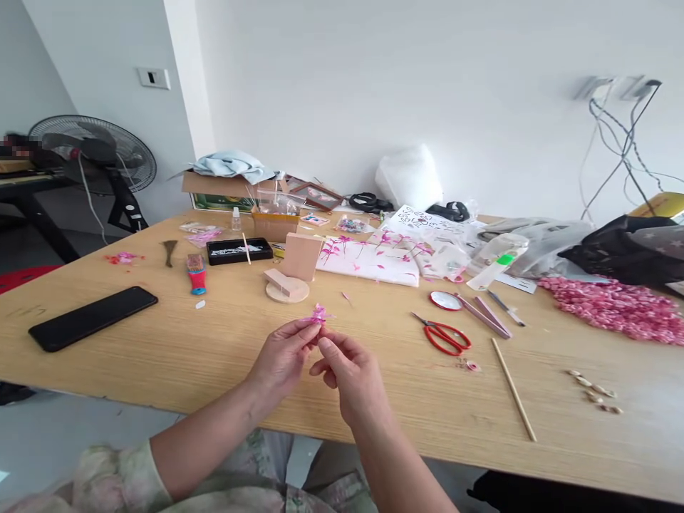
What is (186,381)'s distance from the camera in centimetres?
28.4

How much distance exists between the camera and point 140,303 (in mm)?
370

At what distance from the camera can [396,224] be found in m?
0.947

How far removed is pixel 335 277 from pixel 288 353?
1.024 ft

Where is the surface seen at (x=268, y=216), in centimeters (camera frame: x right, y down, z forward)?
(-21.2, -15.1, 61.3)

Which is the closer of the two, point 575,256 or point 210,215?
point 210,215

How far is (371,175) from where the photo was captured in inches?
46.20

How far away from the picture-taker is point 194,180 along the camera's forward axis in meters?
0.686

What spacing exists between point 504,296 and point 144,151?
1566 mm

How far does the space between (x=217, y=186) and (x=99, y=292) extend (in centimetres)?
54.0

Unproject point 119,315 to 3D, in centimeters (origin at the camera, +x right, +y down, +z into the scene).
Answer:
(-39.0, 13.8, 33.9)

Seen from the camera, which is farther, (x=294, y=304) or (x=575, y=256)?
(x=575, y=256)

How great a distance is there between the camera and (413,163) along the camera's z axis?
1098mm

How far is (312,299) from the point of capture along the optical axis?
0.487m

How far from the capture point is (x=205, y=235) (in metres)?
0.629

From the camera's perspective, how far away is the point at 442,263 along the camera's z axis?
722 mm

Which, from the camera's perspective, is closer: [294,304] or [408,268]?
[294,304]

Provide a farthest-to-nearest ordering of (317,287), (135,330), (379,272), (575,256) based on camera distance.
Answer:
(575,256) > (379,272) > (317,287) > (135,330)

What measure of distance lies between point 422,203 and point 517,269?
545 millimetres

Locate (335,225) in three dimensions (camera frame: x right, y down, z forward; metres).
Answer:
(-0.029, -0.159, 0.875)

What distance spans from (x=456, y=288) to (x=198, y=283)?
0.635 metres

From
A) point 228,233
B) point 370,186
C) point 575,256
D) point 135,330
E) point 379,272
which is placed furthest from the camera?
point 370,186

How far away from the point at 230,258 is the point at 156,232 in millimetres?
299
